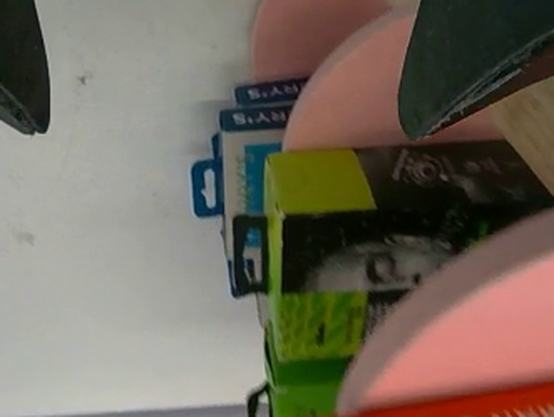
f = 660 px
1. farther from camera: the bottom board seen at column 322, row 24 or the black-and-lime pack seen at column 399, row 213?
the bottom board
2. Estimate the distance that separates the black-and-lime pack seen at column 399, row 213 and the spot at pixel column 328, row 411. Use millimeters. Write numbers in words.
one hundred forty-two millimetres
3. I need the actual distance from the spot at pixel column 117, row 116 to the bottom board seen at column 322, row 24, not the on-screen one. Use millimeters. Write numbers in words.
one hundred eighty millimetres
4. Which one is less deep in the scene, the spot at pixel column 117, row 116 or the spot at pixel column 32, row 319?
the spot at pixel column 117, row 116
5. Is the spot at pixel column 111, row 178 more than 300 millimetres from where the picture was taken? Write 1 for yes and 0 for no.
1
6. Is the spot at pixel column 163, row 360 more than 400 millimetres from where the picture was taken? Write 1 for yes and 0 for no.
1
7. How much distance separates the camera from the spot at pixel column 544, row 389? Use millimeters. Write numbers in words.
two hundred two millimetres
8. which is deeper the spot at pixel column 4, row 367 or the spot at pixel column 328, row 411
the spot at pixel column 4, row 367
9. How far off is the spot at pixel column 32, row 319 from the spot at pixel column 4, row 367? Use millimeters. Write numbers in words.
eighty-two millimetres
